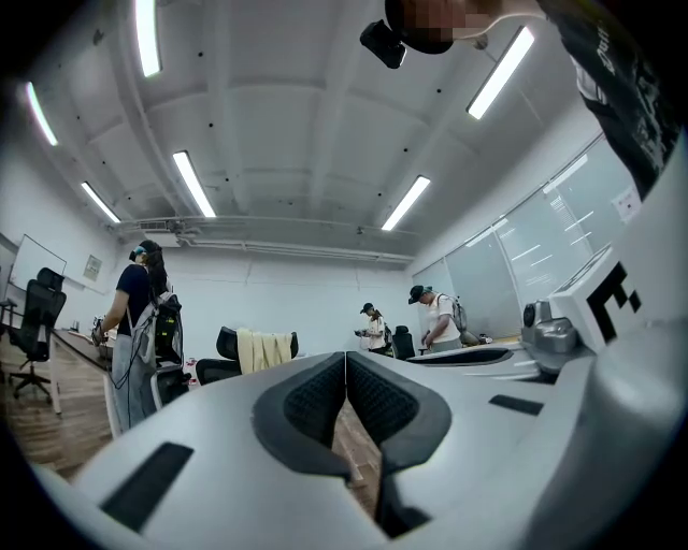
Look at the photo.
1. Find the distance between the surface at (210,179) and the camera. Give it in m. Roughly is fine. Return JSON.
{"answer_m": 2.2}
2. What depth would a depth sensor at the camera report for the surface at (309,179) (m)? Roughly is fine. Return JSON.
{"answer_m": 2.7}
3. I'm trying to figure out if the surface at (301,327) or the surface at (296,261) is closer to the camera. Which? Return JSON.
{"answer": "surface at (301,327)"}
4. Camera-to-surface at (369,236) range (m)? Roughly is fine. Return JSON.
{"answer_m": 3.9}
5. what depth is the surface at (253,231) at
Give it in m. Roughly is fine. Return JSON.
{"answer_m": 3.3}
